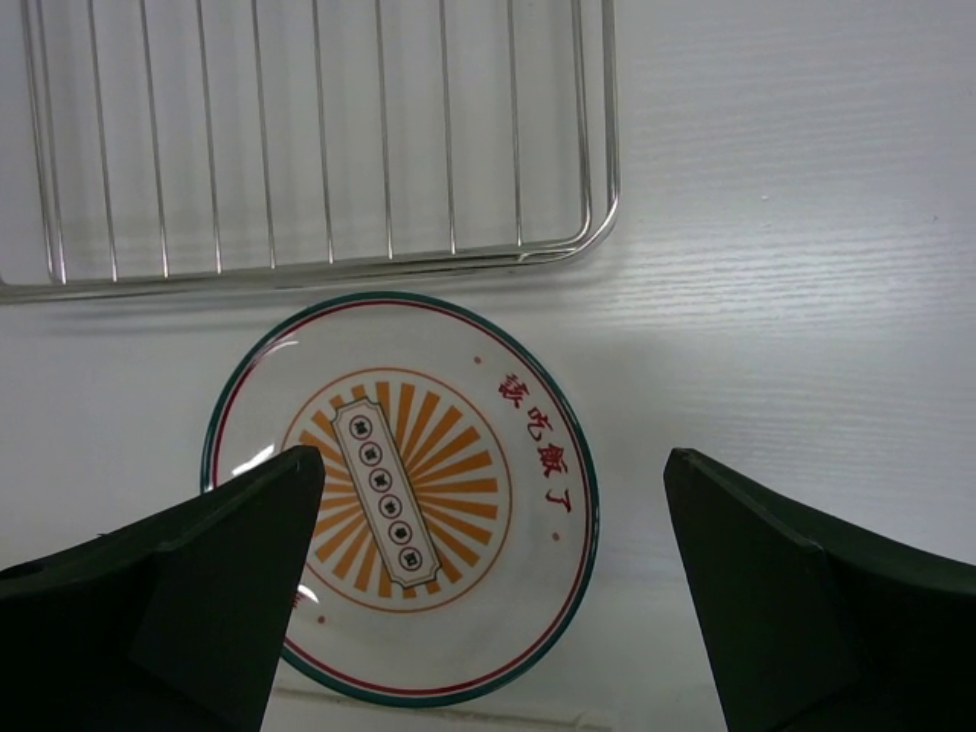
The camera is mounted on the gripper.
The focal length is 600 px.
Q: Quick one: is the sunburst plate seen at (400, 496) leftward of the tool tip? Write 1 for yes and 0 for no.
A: 1
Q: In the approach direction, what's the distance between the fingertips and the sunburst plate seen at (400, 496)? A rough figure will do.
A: 7 centimetres.
